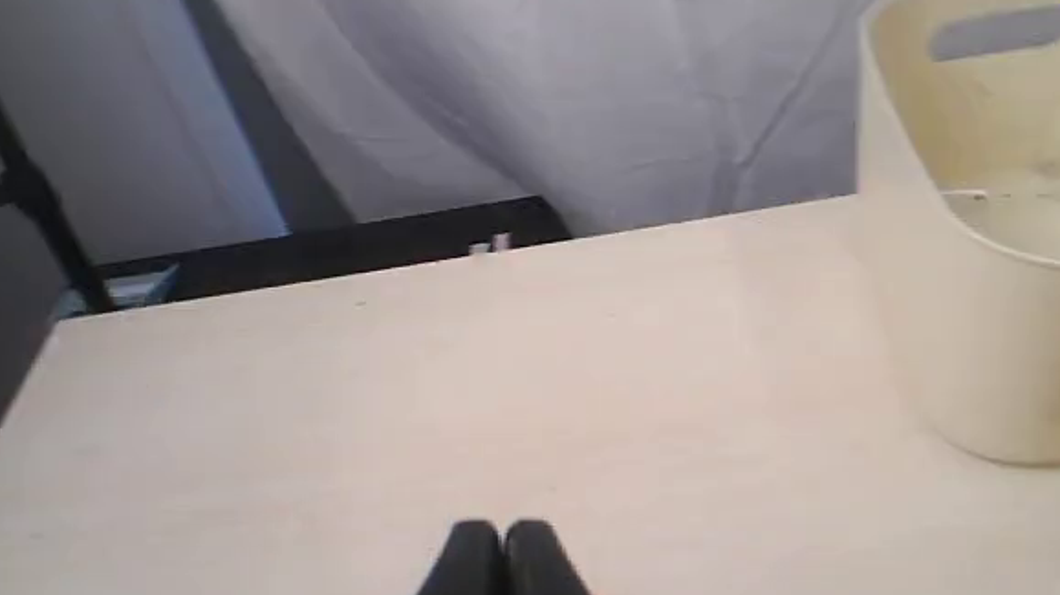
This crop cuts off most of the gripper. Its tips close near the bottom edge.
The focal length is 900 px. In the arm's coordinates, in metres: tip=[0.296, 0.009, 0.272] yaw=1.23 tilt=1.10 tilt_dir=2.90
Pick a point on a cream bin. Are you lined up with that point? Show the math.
Cream bin: pixel (984, 310)
Spot straight below the gripper: below the picture
Offset right in the picture ≈ 0.169 m
Offset up in the picture ≈ 0.209 m
Picture right, in the arm's axes = (cos(yaw), sin(yaw)) = (cos(1.23), sin(1.23)) = (0.334, 0.942)
Picture up, in the arm's axes = (-sin(yaw), cos(yaw)) = (-0.942, 0.334)
Move = offset right × picture right + offset up × picture up = 0.169 × (0.334, 0.942) + 0.209 × (-0.942, 0.334) = (-0.140, 0.229) m
Target = tip + move = (0.296, 0.009) + (-0.140, 0.229) = (0.156, 0.238) m
Length of the move = √((-0.140)² + 0.229²) = 0.268 m
Lined up (within 0.02 m)? 0.268 ≥ 0.02, so no
